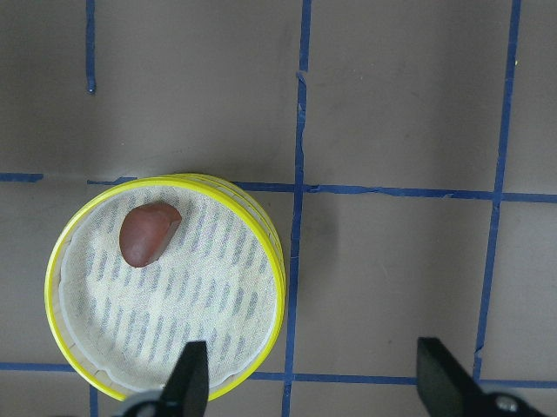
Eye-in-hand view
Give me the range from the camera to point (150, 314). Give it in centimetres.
41.0 centimetres

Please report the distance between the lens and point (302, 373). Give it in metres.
0.507 metres

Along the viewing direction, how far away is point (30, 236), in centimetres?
48.6 centimetres

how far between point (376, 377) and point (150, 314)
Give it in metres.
0.290 metres

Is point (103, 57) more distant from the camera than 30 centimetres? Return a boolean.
true

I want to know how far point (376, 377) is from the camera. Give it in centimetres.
50.8 centimetres

